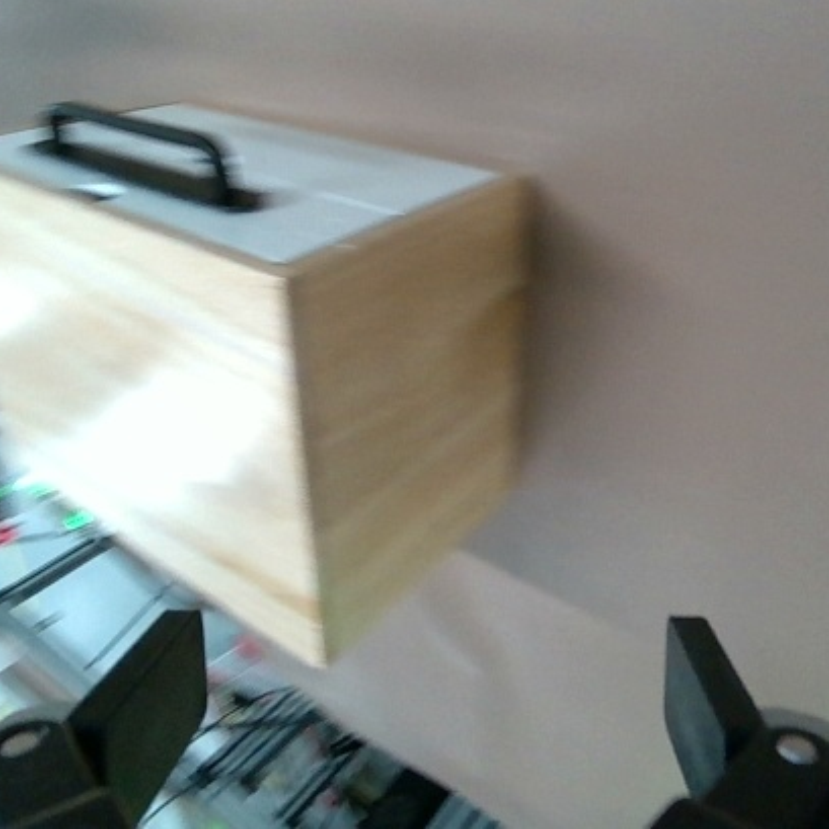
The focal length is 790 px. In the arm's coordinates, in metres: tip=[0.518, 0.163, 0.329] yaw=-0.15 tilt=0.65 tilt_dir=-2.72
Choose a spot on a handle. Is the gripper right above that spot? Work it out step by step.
Handle: pixel (211, 189)
Spot straight below the gripper: (788, 240)
Gap right in the picture: about -0.264 m
Gap up in the picture: about 0.022 m
Picture right, in the arm's axes = (cos(yaw), sin(yaw)) = (cos(-0.15), sin(-0.15)) = (0.989, -0.149)
Picture up, in the arm's axes = (-sin(yaw), cos(yaw)) = (0.149, 0.989)
Move = gap right * picture right + gap up * picture up = -0.264 * (0.989, -0.149) + 0.022 * (0.149, 0.989) = (-0.258, 0.061) m
New position = tip + move = (0.518, 0.163) + (-0.258, 0.061) = (0.260, 0.224) m
Length of the move = sqrt((-0.258)^2 + 0.061^2) = 0.265 m
Lined up (within 0.02 m)? 0.265 >= 0.02, so no
